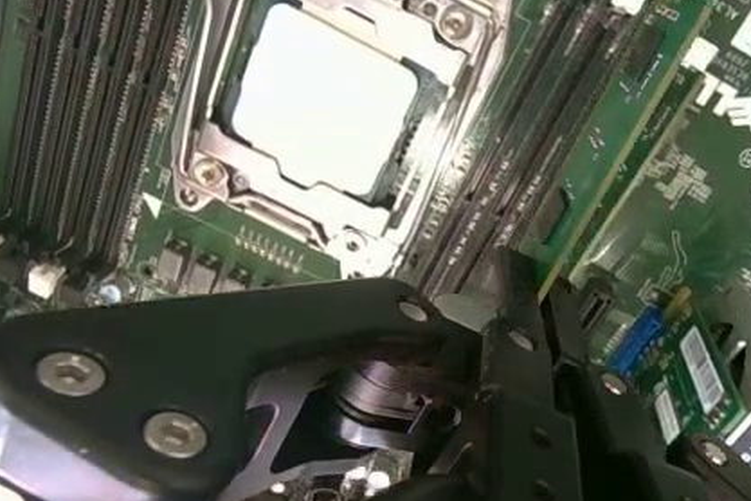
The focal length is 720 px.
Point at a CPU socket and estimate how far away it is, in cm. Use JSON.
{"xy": [344, 67], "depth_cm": 18.8}
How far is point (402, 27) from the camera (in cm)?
18.4
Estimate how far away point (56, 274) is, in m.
0.217
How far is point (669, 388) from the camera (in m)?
0.189
